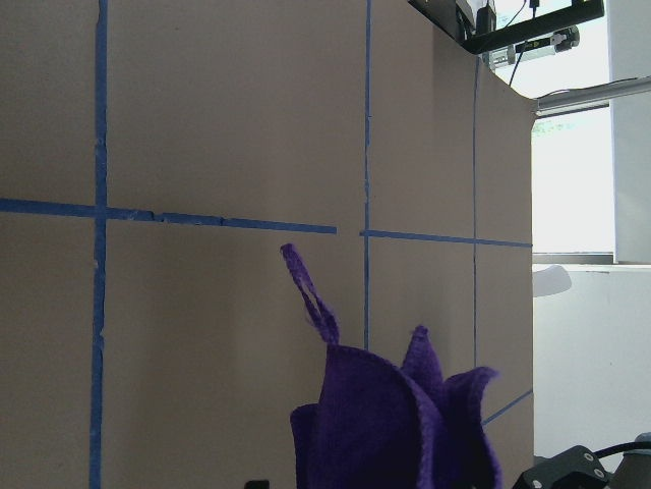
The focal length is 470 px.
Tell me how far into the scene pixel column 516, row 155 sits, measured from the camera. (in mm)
As far as I can tell, pixel column 516, row 155 is 1231 millimeters from the camera.

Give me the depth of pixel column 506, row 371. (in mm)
The depth of pixel column 506, row 371 is 1143 millimeters.

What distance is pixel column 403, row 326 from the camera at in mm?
In this image, the depth of pixel column 403, row 326 is roughly 783 millimeters.

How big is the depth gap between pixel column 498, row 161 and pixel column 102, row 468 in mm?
Pixel column 498, row 161 is more remote from the camera than pixel column 102, row 468 by 739 millimeters.

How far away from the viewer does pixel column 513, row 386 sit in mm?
Along the camera's viewing axis, pixel column 513, row 386 is 1178 millimeters out.

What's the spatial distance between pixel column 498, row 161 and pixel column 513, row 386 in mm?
The distance from pixel column 498, row 161 to pixel column 513, row 386 is 556 millimeters.

